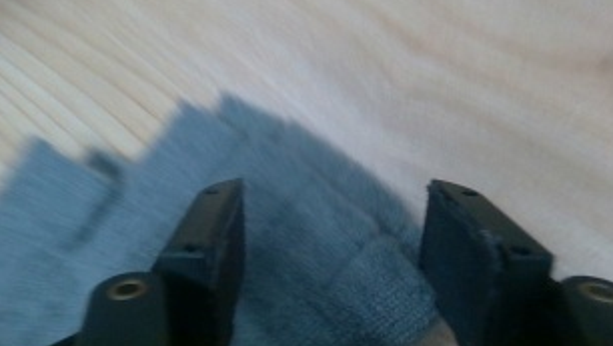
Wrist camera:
The grey glove at (309, 257) further away than the point at (389, 53)?
No
The point at (11, 219) further away than the point at (449, 53)?
No
The point at (171, 167) further away than the point at (257, 81)?
No
the camera and the point at (89, 15) less than 30cm apart?
Yes
What's the distance to the point at (173, 21) from the camera position? No need to be exact. Reply in plain English.
Measured from the camera, the point at (173, 21) is 17cm away.
